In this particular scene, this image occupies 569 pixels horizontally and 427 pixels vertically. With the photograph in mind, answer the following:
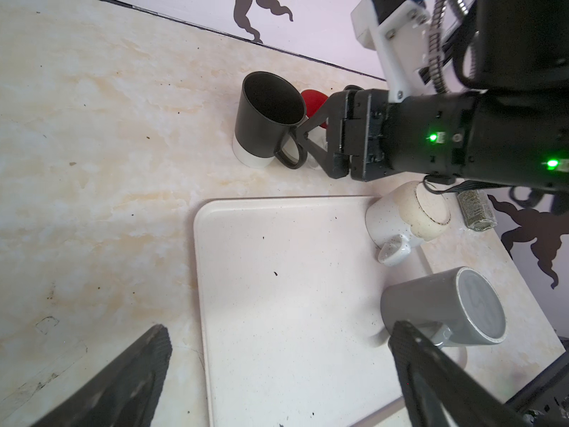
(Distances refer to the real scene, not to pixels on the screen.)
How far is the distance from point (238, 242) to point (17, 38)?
1.270 ft

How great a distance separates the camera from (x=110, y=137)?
29.7cm

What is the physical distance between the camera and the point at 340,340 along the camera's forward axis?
1.019 feet

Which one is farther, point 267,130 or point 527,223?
point 527,223

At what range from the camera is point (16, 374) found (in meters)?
0.191

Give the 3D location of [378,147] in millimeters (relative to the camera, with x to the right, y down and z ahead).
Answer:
(77, -51, 196)

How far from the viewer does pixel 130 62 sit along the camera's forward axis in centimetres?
35.8

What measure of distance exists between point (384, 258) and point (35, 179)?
44.4cm

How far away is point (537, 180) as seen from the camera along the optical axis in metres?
0.137

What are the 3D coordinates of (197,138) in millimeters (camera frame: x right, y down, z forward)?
(-130, -105, 351)

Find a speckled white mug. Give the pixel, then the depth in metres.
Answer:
(407, 218), 0.346 metres

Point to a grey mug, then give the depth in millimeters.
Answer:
[443, 307], 276 millimeters

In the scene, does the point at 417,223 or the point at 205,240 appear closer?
the point at 205,240

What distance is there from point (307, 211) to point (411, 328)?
0.944 ft

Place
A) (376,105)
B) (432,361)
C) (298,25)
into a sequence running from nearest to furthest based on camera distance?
(432,361) < (376,105) < (298,25)

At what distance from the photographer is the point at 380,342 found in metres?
0.334

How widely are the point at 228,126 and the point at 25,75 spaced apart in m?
0.255

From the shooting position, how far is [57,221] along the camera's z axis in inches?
9.45

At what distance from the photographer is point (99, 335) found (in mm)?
220
